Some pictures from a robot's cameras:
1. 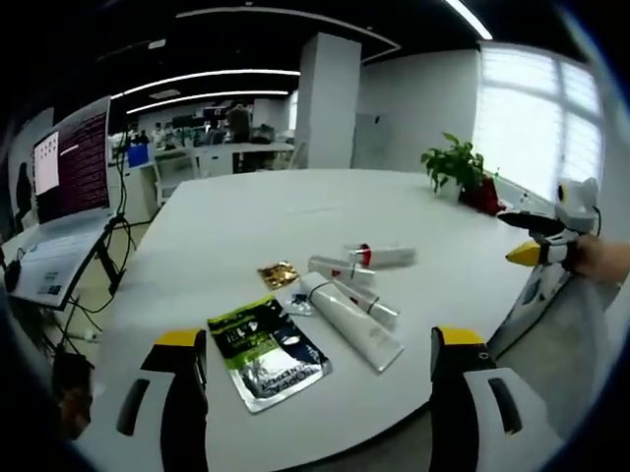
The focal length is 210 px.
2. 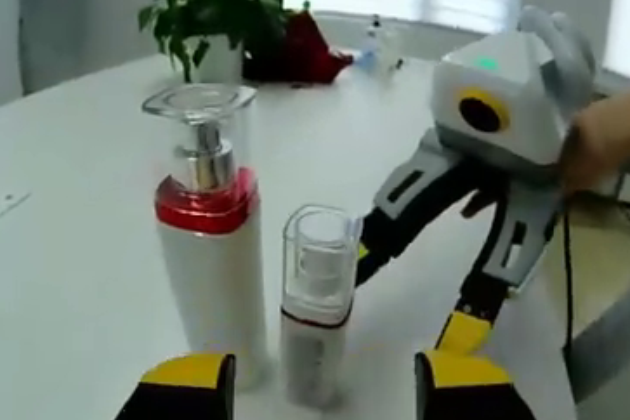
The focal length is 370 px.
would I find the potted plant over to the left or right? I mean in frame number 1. right
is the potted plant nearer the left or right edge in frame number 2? left
